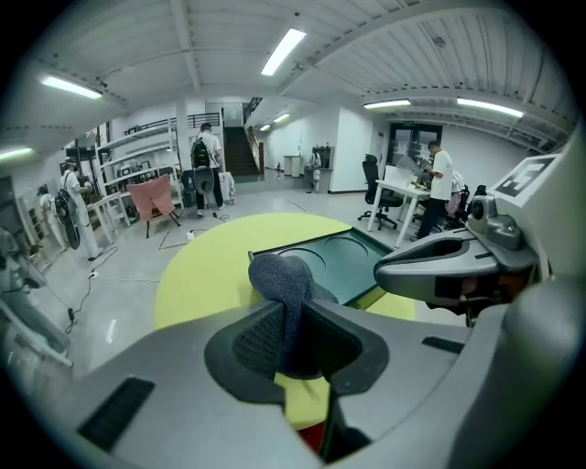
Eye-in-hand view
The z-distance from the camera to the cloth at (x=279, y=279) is 3.7 in.
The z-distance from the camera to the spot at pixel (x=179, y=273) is 10.6 in.
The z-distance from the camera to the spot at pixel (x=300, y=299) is 3.6 in.
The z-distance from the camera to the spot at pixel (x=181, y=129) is 89.7 in.
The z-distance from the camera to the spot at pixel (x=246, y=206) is 110.4 in.
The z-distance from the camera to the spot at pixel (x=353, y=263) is 8.4 in.
